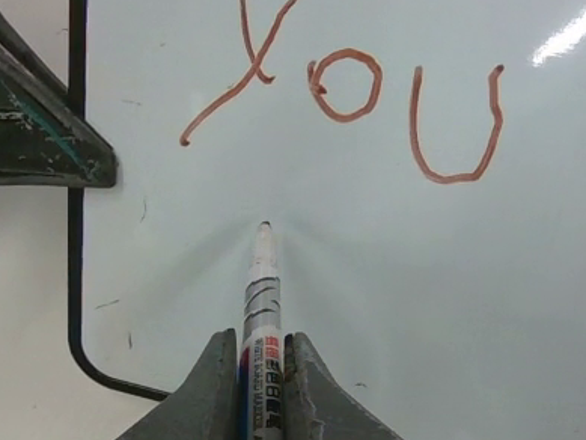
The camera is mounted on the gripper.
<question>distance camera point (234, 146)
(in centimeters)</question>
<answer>Maybe 21.4 cm.</answer>
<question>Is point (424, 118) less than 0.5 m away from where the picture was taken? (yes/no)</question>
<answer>Yes.</answer>
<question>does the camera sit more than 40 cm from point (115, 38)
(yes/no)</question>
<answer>No.</answer>
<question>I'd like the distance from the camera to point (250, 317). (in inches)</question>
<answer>Somewhere near 6.2 in.</answer>
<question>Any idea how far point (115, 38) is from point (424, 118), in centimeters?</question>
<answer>~9.9 cm</answer>
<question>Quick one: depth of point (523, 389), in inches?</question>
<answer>The camera is 9.1 in from point (523, 389).</answer>
